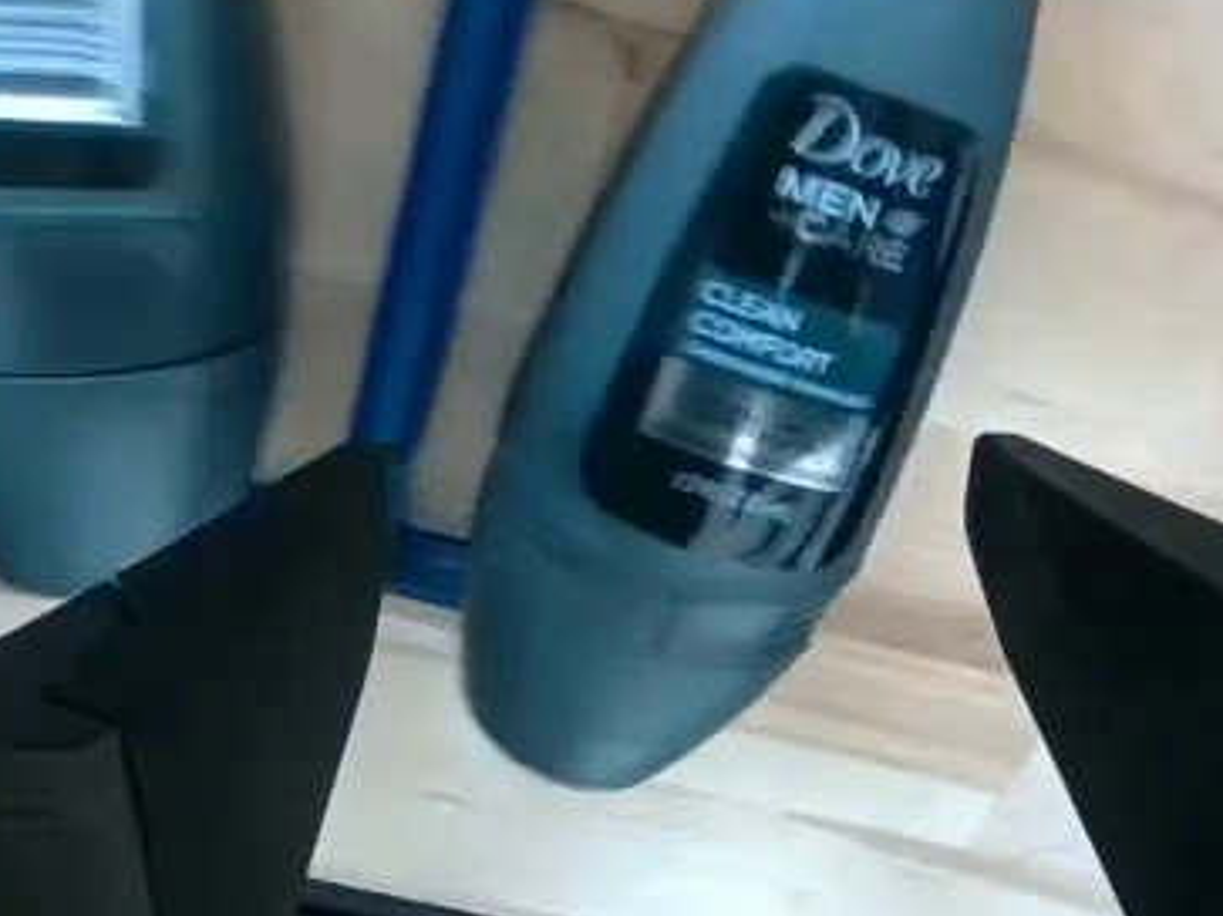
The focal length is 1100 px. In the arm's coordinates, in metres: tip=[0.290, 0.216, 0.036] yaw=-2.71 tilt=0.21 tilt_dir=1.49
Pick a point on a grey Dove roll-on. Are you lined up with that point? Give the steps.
Grey Dove roll-on: pixel (746, 318)
Going straight down, the gripper lands at: (708, 443)
Error right in the picture: about 0.003 m
Error up in the picture: about 0.013 m
Picture right, in the arm's axes = (cos(yaw), sin(yaw)) = (cos(-2.71), sin(-2.71)) = (-0.908, -0.418)
Picture up, in the arm's axes = (-sin(yaw), cos(yaw)) = (0.418, -0.908)
Move = error right * picture right + error up * picture up = 0.003 * (-0.908, -0.418) + 0.013 * (0.418, -0.908) = (0.003, -0.013) m
New position = tip + move = (0.290, 0.216) + (0.003, -0.013) = (0.293, 0.203) m
Distance to move = sqrt(0.003^2 + (-0.013)^2) = 0.013 m
Lined up (within 0.02 m)? 0.013 < 0.02, so yes
